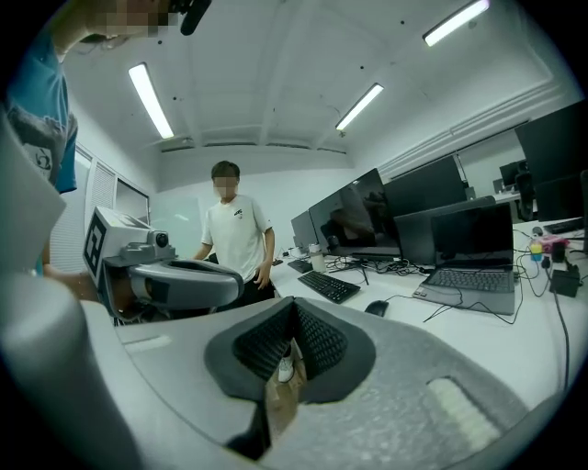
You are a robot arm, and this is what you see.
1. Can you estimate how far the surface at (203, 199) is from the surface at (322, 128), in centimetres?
~318.0 cm
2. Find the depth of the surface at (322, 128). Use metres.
~2.955 m
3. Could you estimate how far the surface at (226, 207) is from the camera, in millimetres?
~897 mm
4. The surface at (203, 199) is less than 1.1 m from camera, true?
no
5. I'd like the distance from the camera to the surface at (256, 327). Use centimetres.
~6.1 cm
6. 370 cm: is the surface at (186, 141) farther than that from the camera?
no
